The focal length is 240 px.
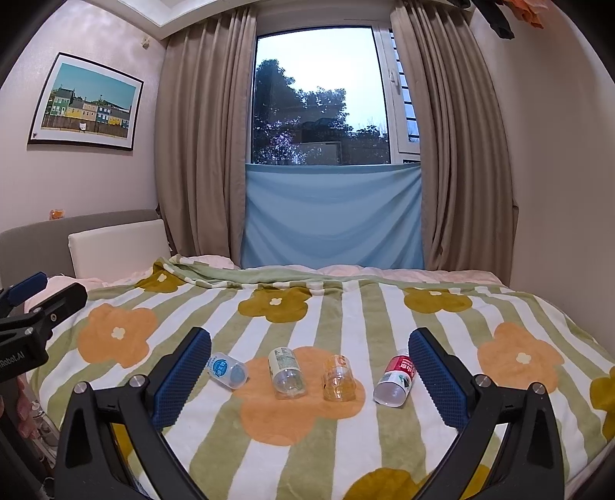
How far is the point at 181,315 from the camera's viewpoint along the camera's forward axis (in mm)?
683

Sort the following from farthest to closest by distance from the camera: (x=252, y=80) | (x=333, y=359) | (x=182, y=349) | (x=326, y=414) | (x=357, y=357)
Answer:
(x=252, y=80) > (x=357, y=357) > (x=333, y=359) > (x=326, y=414) > (x=182, y=349)

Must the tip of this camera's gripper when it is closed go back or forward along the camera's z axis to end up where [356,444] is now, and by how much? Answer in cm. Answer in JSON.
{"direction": "forward", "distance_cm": 15.0}

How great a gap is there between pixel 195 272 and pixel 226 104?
1.048 meters

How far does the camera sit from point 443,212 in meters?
1.047

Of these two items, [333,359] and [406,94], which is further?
[406,94]

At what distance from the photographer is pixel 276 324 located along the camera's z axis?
68.1 centimetres

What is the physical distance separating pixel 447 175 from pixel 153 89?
6.888 ft

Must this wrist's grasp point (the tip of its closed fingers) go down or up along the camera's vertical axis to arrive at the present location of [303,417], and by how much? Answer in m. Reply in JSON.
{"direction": "down", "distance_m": 0.234}

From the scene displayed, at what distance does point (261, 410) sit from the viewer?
35.6cm

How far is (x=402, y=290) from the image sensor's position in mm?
833

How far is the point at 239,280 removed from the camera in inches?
37.12

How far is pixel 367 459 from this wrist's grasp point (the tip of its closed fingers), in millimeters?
292

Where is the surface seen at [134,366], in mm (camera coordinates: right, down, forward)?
(-433, 262, 426)

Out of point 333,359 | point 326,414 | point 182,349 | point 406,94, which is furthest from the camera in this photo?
point 406,94

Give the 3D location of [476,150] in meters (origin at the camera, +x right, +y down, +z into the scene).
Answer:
(0.910, -0.597, 0.924)

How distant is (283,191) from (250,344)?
38.71 inches

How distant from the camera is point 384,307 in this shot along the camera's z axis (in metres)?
0.729

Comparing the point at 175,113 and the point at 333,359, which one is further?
the point at 175,113

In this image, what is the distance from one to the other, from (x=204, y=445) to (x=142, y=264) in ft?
3.637

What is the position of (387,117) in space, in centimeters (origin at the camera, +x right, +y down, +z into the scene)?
(49.0, -88.7, 120.4)

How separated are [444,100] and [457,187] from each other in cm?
48.6

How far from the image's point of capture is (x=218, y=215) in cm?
123.5

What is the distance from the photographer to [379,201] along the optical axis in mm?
1282

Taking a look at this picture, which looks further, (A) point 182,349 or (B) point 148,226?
(B) point 148,226

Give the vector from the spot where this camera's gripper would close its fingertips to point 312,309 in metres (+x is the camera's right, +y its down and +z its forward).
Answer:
(0.015, 0.120, 0.641)

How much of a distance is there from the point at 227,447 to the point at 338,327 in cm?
45.4
